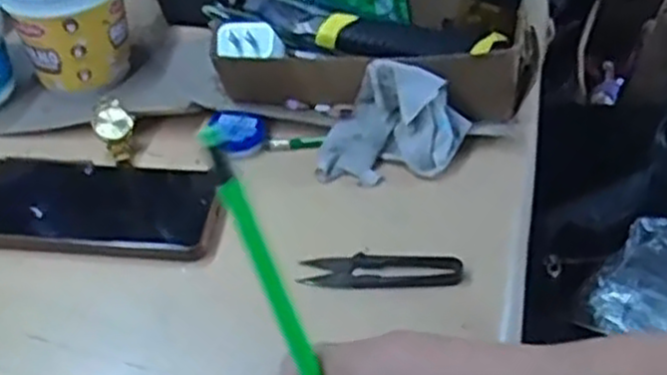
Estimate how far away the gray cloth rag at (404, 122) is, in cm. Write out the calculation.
Edge pixels: (331, 127), (471, 127)
True size ≈ 9.5 cm
Size in the image = 471 - 331 = 140 px
Focal length ≈ 780 px
Depth = focal length · true size / size in the image = 780 · 9.5 / 140 = 52.9 cm
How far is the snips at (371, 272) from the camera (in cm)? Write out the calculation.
Edge pixels: (300, 278), (465, 277)
True size ≈ 10.0 cm
Size in the image = √((465 - 300)² + (278 - 277)²) = 165 px
Depth = focal length · true size / size in the image = 780 · 10.0 / 165 = 47.3 cm
